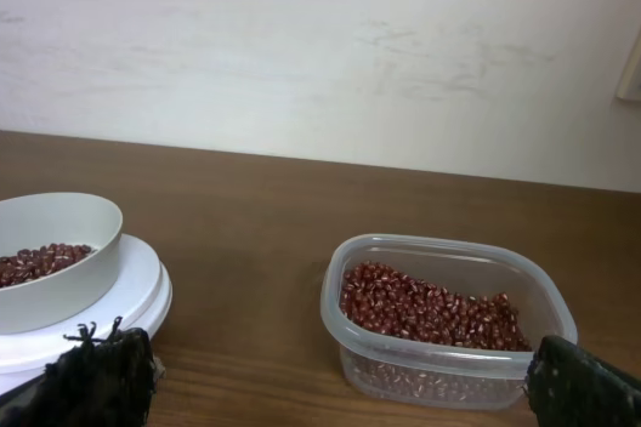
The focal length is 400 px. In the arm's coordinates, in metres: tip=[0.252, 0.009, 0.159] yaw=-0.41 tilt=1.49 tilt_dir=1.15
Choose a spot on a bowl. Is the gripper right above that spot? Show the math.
Bowl: at (30, 221)
Where the gripper would land: below the image
Gap right in the image ~ -0.245 m
Gap up in the image ~ 0.198 m
Image right, in the arm's axes = (cos(yaw), sin(yaw)) = (cos(-0.41), sin(-0.41)) = (0.917, -0.399)
Image up, in the arm's axes = (-sin(yaw), cos(yaw)) = (0.399, 0.917)
Move = gap right * image right + gap up * image up = -0.245 * (0.917, -0.399) + 0.198 * (0.399, 0.917) = (-0.146, 0.279) m
Target = tip + move = (0.252, 0.009) + (-0.146, 0.279) = (0.106, 0.288) m
Distance to move = sqrt((-0.146)**2 + 0.279**2) = 0.315 m
Lined up (within 0.02 m)? 0.315 >= 0.02, so no
